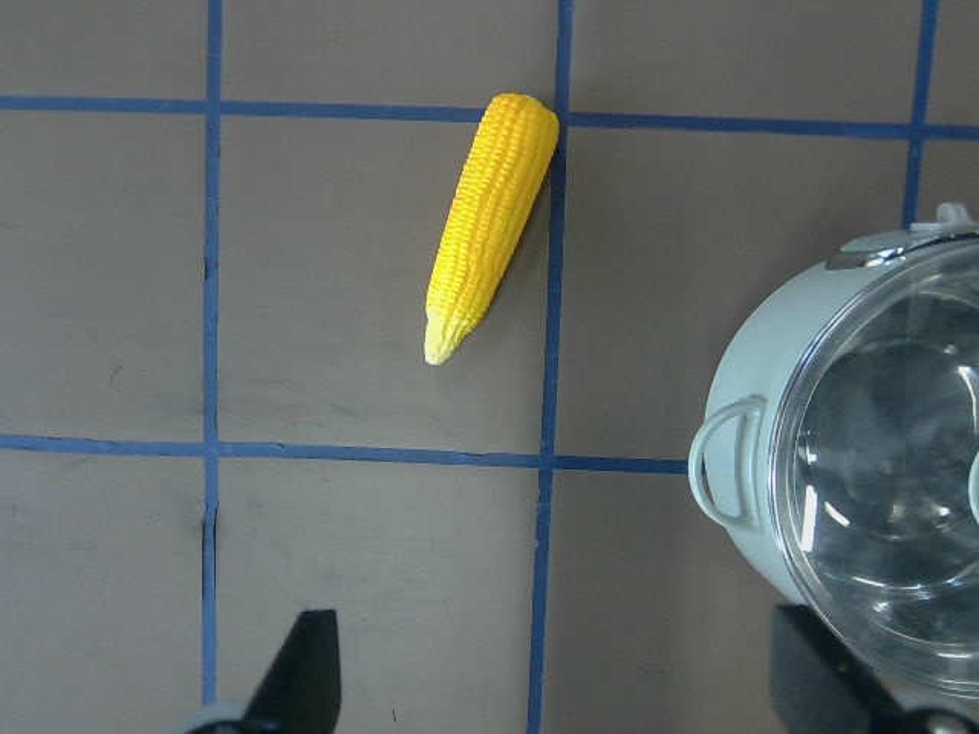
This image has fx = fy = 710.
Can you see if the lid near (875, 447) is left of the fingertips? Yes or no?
no

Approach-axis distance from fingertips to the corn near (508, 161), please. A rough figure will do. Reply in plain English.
The axial distance from the jaws to the corn near (508, 161) is 30cm.

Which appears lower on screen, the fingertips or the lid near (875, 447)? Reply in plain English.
The fingertips are lower in the photo.

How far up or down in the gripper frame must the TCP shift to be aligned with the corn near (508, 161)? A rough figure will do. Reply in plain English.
The up/down move of the end effector in its own frame that lines it up with the corn near (508, 161) is 16cm up.

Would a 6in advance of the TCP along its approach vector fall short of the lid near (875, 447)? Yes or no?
yes

